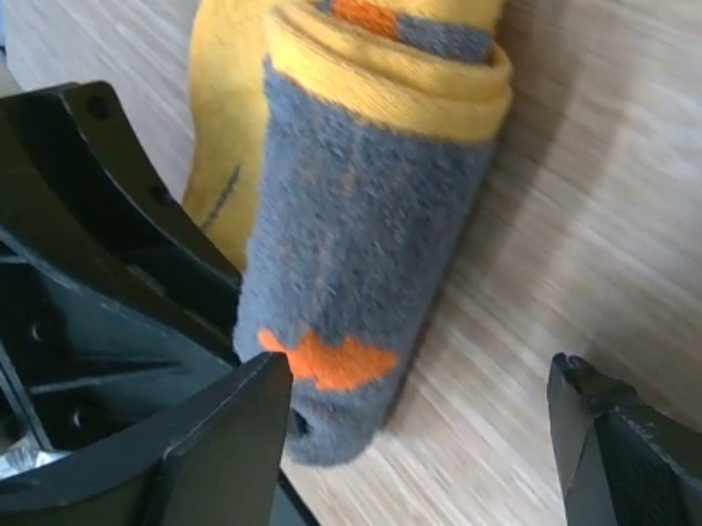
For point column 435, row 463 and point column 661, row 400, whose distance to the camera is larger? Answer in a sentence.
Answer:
As for point column 435, row 463 and point column 661, row 400, the farther away is point column 435, row 463.
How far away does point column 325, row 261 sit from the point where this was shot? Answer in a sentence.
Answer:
The distance from the camera to point column 325, row 261 is 0.148 m.
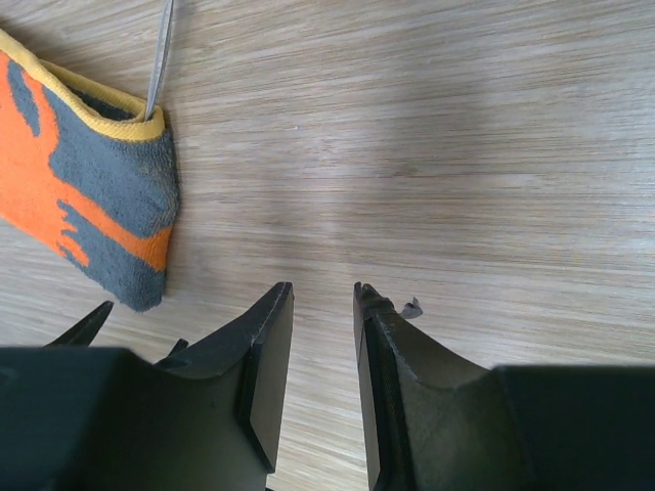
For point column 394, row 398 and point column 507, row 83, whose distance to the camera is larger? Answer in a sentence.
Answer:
As for point column 394, row 398 and point column 507, row 83, the farther away is point column 507, row 83.
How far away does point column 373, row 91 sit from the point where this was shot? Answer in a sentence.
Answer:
The distance from the camera to point column 373, row 91 is 0.151 m.
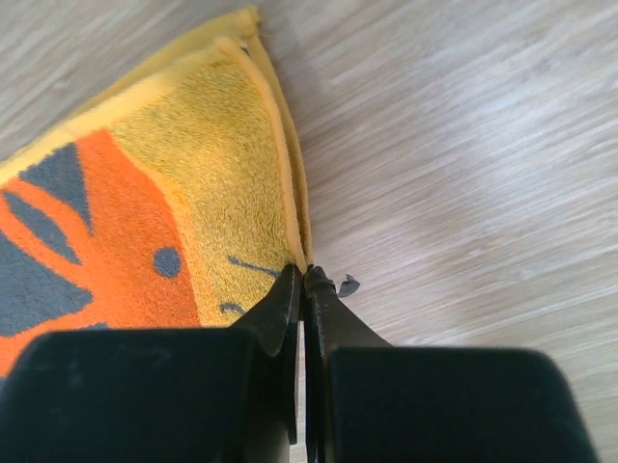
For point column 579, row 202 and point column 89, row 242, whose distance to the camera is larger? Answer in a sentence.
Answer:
As for point column 579, row 202 and point column 89, row 242, the farther away is point column 89, row 242.
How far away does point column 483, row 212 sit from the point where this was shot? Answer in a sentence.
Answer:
The distance from the camera to point column 483, row 212 is 0.171 m.
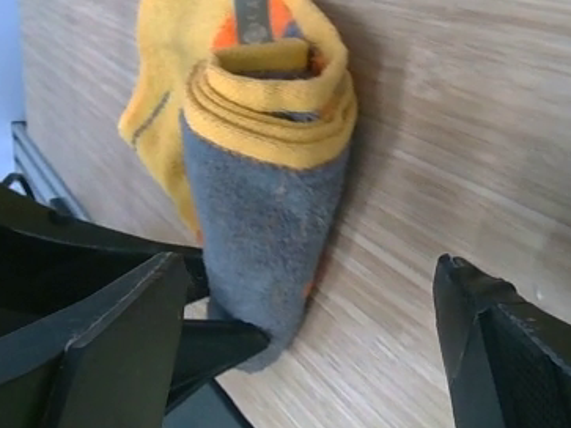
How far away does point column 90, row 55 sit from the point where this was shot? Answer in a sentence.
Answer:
The distance from the camera to point column 90, row 55 is 0.449 m.
